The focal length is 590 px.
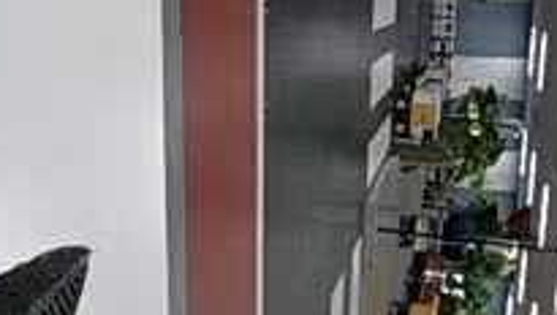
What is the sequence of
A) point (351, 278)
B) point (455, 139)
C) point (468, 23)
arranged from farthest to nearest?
point (468, 23) → point (455, 139) → point (351, 278)

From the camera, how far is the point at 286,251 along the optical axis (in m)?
3.99

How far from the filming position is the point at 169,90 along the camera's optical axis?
87.54 inches

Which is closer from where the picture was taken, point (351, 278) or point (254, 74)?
point (254, 74)

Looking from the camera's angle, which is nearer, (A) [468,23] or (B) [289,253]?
(B) [289,253]

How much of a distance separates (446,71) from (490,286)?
399.8 cm

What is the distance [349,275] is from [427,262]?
178.28 inches

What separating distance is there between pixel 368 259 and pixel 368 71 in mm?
2278

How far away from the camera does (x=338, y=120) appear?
5199 mm

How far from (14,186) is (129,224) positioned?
0.14 meters

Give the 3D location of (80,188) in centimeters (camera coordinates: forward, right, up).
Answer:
(44.6, -14.4, -2.2)

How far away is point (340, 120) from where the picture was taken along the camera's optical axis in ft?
17.34

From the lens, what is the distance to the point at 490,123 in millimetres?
9452

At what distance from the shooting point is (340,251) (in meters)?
5.71

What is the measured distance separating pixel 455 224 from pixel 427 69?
327.0 cm

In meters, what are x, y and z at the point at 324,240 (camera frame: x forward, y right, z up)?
(5.018, 0.398, -0.687)

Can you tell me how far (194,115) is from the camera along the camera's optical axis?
245.1 cm

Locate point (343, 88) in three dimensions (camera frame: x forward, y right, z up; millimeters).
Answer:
(5265, 595, 628)

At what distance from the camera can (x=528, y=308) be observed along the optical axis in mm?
8805

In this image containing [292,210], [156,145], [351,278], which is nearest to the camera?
[156,145]

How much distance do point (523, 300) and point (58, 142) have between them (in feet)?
32.30

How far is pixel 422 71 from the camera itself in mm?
11292

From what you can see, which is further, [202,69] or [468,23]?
[468,23]
